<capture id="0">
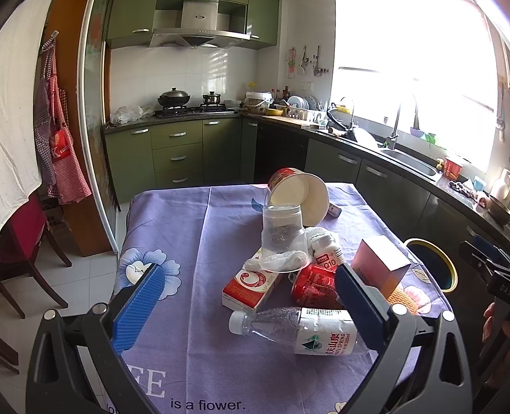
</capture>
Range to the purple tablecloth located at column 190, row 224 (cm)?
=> 43.7 cm
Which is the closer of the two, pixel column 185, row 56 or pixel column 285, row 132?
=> pixel column 285, row 132
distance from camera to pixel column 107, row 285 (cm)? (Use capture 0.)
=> 95.8 cm
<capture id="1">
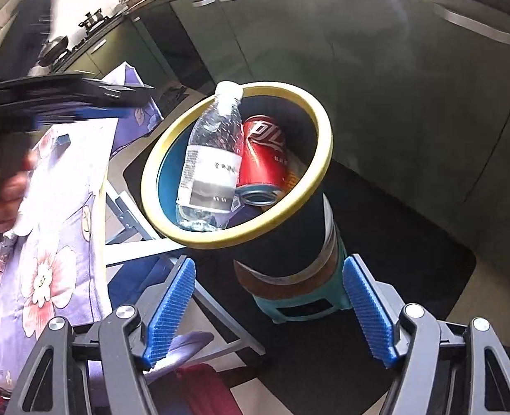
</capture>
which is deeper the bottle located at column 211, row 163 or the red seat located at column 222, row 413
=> the red seat
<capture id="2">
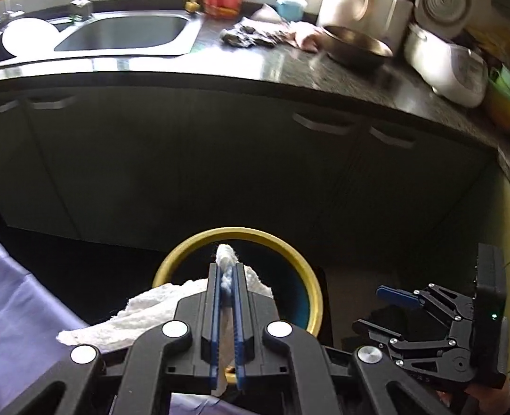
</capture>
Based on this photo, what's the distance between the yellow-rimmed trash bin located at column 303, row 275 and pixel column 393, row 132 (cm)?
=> 41.3 cm
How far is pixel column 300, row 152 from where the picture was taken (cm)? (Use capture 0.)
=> 133.3 cm
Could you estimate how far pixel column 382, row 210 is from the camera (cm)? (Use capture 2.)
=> 83.7 cm
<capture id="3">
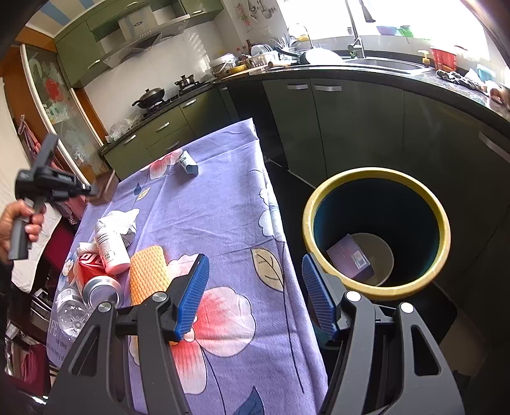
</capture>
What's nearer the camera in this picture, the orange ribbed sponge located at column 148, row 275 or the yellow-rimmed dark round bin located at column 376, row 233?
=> the orange ribbed sponge
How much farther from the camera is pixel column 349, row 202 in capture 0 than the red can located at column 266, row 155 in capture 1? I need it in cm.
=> 27.3 cm
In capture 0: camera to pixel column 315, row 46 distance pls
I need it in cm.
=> 146.7 cm
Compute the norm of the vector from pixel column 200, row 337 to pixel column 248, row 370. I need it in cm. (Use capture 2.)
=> 1.9 cm
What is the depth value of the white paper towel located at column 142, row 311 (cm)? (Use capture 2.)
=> 12.6 cm
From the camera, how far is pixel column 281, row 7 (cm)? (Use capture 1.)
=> 46.8 cm
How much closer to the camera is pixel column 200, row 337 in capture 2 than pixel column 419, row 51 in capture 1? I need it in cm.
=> 23.6 cm
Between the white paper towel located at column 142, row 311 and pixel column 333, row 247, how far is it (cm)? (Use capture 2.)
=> 94.7 cm
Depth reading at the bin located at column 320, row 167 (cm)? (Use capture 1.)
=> 22.0 cm
